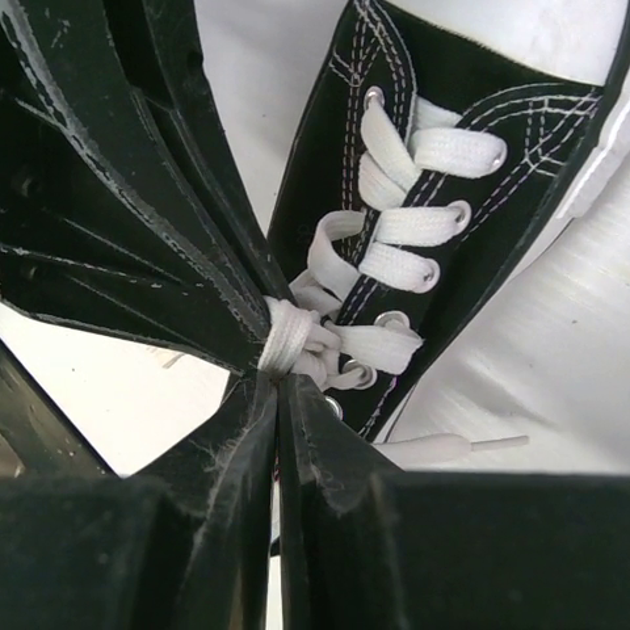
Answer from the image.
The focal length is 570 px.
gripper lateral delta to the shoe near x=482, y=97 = 48 millimetres right
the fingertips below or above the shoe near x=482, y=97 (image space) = below
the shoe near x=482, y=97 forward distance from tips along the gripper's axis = 42 millimetres
